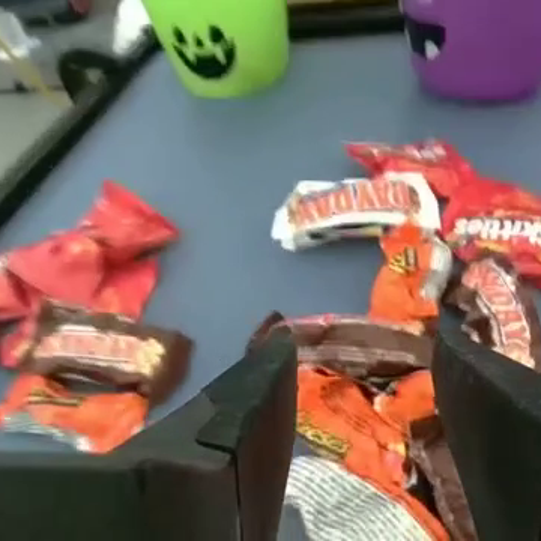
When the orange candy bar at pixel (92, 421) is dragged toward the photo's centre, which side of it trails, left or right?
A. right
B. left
B. left
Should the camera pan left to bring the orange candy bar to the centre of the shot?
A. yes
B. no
A. yes
